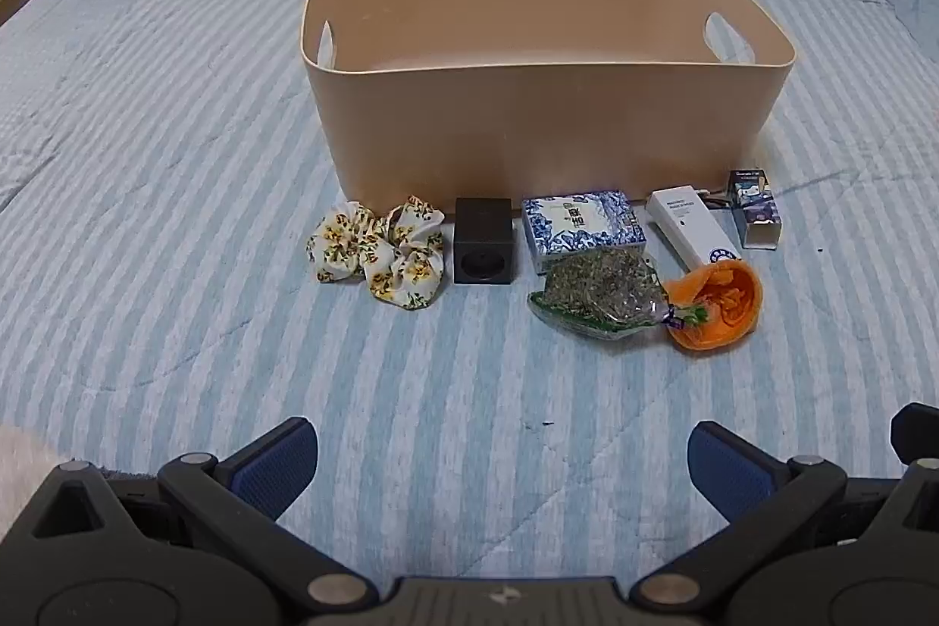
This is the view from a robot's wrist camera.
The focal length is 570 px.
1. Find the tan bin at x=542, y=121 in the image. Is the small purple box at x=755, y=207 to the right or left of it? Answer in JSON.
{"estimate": "right"}
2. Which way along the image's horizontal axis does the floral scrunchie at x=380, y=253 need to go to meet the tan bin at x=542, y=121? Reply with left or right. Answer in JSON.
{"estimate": "right"}
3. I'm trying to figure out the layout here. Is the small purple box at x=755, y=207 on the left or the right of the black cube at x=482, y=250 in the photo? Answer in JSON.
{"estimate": "right"}
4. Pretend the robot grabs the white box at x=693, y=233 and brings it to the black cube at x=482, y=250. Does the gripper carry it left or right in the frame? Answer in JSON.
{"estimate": "left"}
